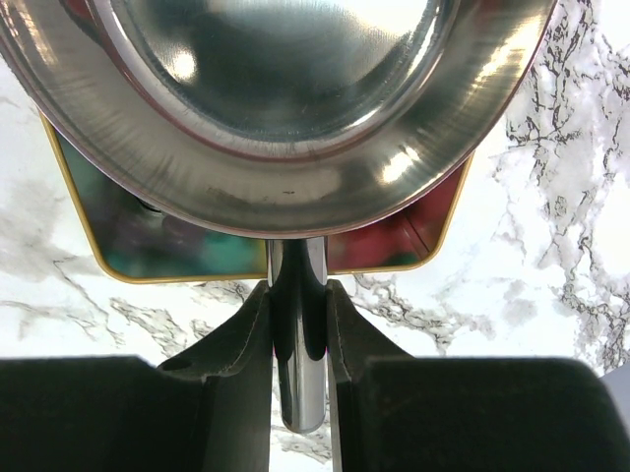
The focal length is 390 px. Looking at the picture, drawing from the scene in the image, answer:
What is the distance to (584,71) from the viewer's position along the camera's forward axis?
0.530 ft

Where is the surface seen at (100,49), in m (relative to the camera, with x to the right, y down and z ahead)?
(-0.052, -0.045, 0.091)

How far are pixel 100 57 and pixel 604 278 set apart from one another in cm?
28.6

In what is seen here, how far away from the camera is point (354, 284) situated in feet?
0.691

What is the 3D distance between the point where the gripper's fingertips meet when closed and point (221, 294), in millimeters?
68

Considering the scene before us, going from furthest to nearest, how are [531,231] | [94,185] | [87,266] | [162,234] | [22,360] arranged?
[531,231] > [87,266] > [162,234] > [94,185] > [22,360]

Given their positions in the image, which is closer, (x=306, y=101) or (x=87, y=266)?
(x=306, y=101)

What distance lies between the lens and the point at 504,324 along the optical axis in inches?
9.91

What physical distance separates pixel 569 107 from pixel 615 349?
221mm

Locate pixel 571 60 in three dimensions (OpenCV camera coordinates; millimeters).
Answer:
(105, -74, 158)

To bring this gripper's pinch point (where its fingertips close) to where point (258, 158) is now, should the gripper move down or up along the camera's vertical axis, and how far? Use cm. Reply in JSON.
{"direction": "up", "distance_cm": 4.2}

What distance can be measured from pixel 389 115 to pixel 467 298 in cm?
15.7

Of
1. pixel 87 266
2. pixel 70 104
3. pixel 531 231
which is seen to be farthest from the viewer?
pixel 531 231

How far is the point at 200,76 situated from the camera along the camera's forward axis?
106mm

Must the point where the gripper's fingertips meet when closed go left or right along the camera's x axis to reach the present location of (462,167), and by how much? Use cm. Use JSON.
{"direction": "right", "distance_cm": 5.1}

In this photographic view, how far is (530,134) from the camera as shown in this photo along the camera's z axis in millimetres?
175

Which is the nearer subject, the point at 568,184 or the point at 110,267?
the point at 110,267

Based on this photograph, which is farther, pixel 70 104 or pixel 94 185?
pixel 94 185

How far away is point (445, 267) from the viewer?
215mm

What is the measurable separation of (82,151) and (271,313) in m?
0.065

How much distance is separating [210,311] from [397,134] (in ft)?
0.469

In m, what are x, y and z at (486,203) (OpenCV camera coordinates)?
(0.085, -0.018, 0.193)

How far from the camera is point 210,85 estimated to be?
107 millimetres

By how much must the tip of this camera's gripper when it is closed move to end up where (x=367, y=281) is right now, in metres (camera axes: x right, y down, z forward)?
(0.033, 0.004, 0.062)

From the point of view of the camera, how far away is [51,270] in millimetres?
176

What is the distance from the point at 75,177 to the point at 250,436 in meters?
0.080

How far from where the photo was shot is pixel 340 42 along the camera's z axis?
0.108 metres
